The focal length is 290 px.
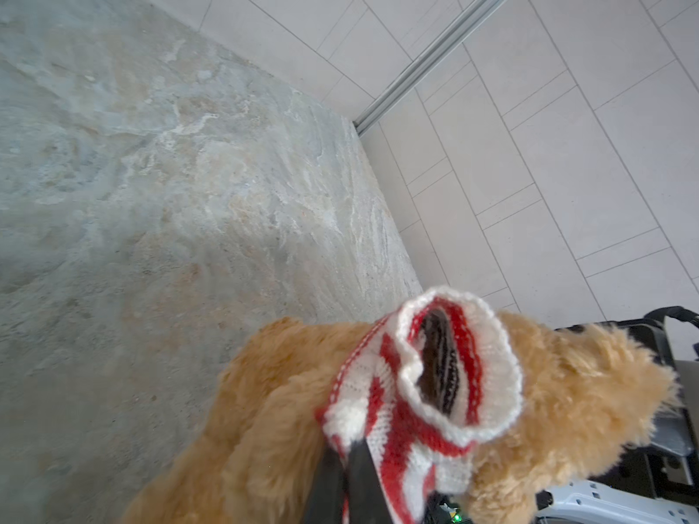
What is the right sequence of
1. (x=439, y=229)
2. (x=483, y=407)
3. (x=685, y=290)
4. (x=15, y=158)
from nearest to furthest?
(x=483, y=407) < (x=15, y=158) < (x=685, y=290) < (x=439, y=229)

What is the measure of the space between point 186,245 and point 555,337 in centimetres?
33.0

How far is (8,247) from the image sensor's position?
0.210 m

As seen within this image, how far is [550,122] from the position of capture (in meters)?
0.638

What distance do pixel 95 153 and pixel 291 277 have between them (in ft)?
0.785

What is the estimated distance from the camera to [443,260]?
77.4 centimetres

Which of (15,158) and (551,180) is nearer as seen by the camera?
(15,158)

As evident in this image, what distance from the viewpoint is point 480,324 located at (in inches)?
3.84

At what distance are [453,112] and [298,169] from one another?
0.449 meters

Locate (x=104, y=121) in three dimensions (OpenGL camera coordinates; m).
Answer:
(-0.255, 0.137, -0.307)

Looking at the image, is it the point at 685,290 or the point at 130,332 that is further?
the point at 685,290

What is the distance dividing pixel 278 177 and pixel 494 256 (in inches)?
20.73

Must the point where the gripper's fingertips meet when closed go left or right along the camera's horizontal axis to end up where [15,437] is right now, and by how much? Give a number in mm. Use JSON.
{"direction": "left", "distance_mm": 208}

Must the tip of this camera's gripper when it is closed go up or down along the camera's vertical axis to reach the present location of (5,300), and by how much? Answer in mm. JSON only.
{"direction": "up", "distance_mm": 32}

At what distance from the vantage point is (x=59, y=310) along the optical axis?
21.6 cm

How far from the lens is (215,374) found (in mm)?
279

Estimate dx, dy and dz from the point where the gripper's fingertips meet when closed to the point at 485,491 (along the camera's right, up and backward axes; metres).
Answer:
(0.055, -0.027, -0.019)

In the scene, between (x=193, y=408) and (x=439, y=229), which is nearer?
(x=193, y=408)

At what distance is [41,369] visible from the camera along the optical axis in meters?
0.196

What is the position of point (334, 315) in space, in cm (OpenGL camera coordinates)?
(-2.4, -7.8, -44.5)

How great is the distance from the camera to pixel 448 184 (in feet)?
2.493

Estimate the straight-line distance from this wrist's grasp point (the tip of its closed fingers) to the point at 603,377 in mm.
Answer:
117

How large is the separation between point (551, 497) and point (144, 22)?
2.576ft

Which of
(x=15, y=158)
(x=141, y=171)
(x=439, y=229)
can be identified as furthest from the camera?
(x=439, y=229)

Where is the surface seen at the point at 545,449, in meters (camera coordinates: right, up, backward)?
(0.076, -0.068, -0.111)

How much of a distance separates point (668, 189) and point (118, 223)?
0.837 m

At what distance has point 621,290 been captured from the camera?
58.0 centimetres
